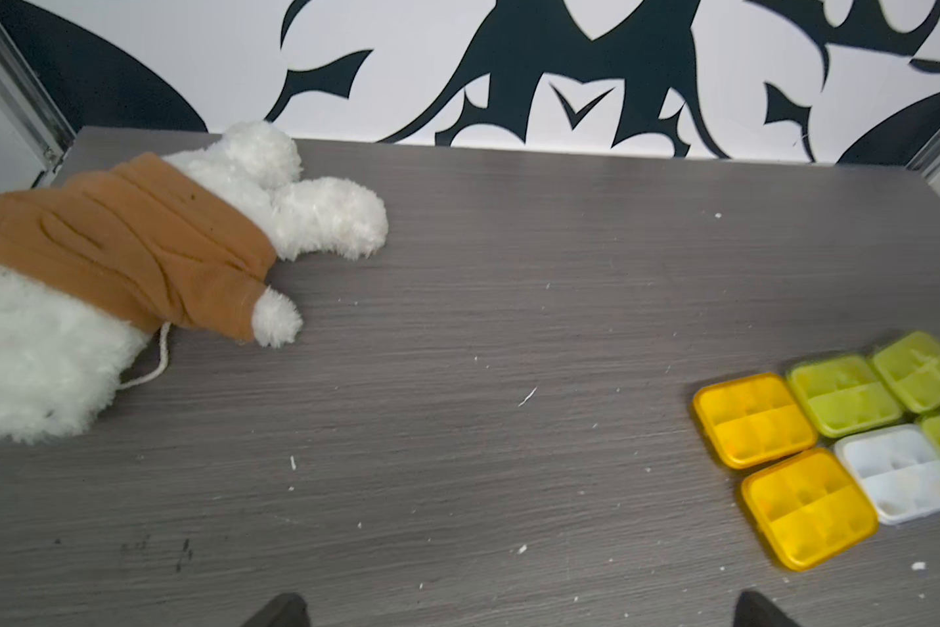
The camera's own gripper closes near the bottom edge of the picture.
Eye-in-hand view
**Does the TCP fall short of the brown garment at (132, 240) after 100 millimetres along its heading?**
Yes

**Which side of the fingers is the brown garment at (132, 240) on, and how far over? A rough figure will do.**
Left 0.25 metres

